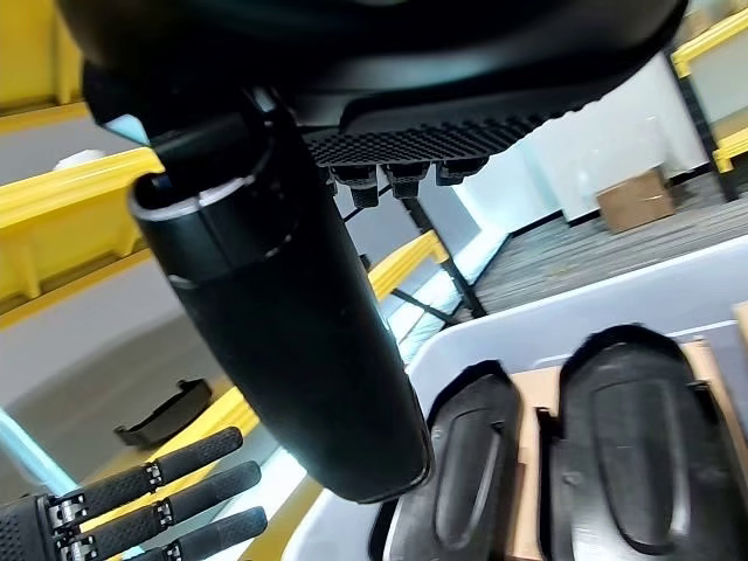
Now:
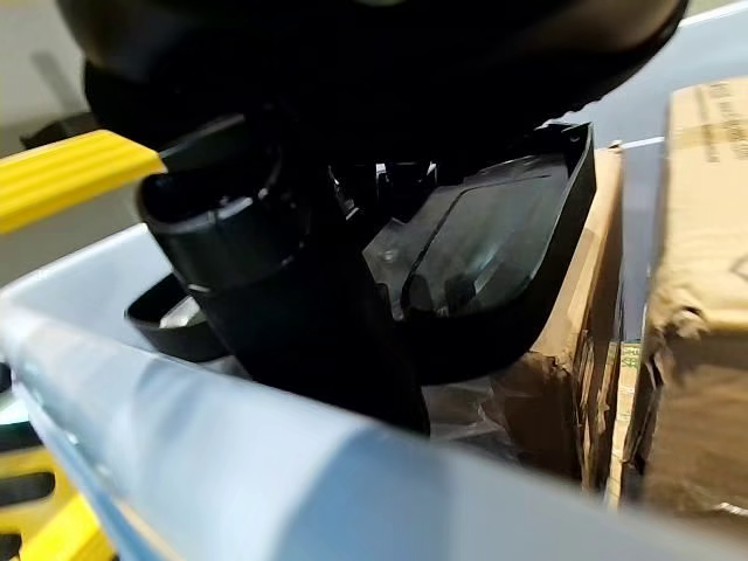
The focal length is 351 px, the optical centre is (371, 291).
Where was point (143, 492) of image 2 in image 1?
out of view
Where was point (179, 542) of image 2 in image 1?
out of view
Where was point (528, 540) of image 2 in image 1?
out of view
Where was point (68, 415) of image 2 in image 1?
out of view
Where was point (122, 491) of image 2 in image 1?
out of view
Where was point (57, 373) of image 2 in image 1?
out of view
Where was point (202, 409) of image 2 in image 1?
out of view
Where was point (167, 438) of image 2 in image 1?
out of view
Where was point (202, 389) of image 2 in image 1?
out of view
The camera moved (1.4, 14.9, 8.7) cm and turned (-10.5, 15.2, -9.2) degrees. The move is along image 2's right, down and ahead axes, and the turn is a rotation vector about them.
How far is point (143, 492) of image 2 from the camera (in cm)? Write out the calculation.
In image 1: out of view, so can't triangulate
Estimated depth ~ 6.3 cm
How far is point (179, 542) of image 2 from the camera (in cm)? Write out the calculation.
In image 1: out of view, so can't triangulate
Estimated depth ~ 5.2 cm
